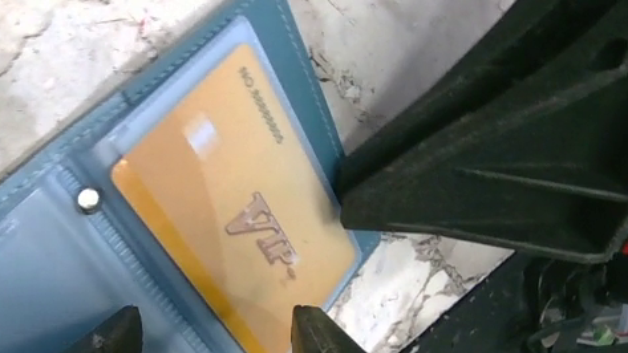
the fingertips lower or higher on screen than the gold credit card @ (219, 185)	lower
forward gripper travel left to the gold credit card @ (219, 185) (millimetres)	33
